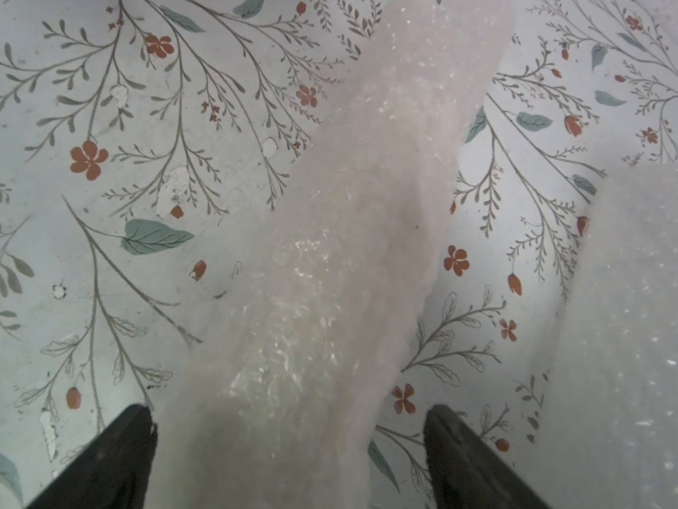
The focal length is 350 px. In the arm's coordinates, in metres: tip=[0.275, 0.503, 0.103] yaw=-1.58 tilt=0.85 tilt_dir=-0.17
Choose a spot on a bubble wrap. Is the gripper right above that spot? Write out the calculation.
Bubble wrap: pixel (666, 461)
Where the gripper would land: (260, 405)
Gap right in the picture ≈ 0.145 m
Gap up in the picture ≈ -0.015 m
Picture right, in the arm's axes = (cos(yaw), sin(yaw)) = (cos(-1.58), sin(-1.58)) = (-0.009, -1.000)
Picture up, in the arm's axes = (-sin(yaw), cos(yaw)) = (1.000, -0.009)
Move = gap right × picture right + gap up × picture up = 0.145 × (-0.009, -1.000) + (-0.015) × (1.000, -0.009) = (-0.016, -0.145) m
Target = tip + move = (0.275, 0.503) + (-0.016, -0.145) = (0.259, 0.358) m
Length of the move = √((-0.016)² + (-0.145)²) = 0.146 m
Lined up (within 0.02 m)? 0.146 ≥ 0.02, so no
